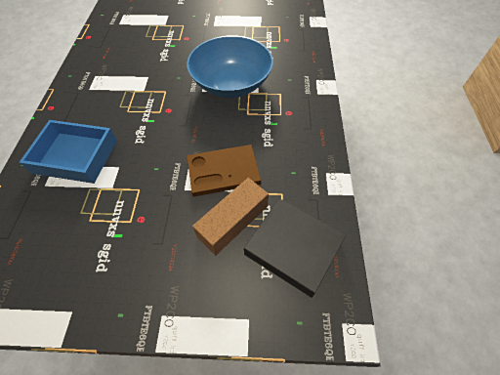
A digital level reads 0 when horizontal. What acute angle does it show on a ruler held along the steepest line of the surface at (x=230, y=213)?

0 deg

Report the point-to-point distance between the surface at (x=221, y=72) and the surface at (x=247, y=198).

0.319 meters

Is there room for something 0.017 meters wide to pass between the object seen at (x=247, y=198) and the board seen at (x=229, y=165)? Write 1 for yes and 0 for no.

0

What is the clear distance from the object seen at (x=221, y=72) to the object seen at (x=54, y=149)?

0.166 meters

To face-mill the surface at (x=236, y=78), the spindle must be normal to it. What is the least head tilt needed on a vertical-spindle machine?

0 deg

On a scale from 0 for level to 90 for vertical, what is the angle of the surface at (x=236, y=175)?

1 deg

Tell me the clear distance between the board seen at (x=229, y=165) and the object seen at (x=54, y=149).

0.134 meters

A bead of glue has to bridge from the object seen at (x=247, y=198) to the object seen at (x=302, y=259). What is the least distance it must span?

0.012 meters

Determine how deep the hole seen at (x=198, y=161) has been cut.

0.006 meters

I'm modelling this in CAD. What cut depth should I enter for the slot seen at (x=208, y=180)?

0.005 meters

